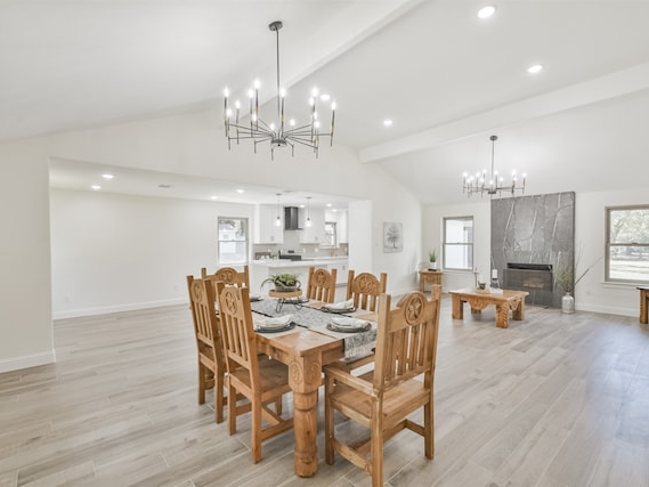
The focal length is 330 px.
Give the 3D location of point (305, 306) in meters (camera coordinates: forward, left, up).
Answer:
(3.12, 0.18, -0.59)

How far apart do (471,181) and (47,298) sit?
6797 millimetres

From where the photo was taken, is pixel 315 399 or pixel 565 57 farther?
pixel 565 57

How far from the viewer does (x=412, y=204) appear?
8473mm

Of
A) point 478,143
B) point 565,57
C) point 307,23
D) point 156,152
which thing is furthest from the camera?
point 478,143

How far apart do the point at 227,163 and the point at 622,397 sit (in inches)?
208

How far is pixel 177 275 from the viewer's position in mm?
7255

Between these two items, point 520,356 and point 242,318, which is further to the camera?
point 520,356

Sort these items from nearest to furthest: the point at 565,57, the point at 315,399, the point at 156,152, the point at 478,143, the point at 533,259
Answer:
the point at 315,399 < the point at 565,57 < the point at 156,152 < the point at 478,143 < the point at 533,259

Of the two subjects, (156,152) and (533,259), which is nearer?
(156,152)

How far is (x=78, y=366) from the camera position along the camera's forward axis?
373 cm

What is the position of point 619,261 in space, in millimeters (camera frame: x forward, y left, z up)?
(6135, -5505, -340)

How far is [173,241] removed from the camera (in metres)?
7.22

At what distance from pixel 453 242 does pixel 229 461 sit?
304 inches

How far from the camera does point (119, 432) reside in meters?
2.46

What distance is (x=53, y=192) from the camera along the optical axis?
5.87 m

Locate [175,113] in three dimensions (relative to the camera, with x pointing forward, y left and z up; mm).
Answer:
(4380, 1941, 1692)

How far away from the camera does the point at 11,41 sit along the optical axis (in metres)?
1.76

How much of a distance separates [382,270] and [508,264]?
277 cm

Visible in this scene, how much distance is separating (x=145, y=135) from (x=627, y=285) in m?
8.23

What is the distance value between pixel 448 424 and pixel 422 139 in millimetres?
4723

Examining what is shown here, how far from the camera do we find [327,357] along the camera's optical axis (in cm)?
208

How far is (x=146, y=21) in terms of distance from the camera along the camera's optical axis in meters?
2.01
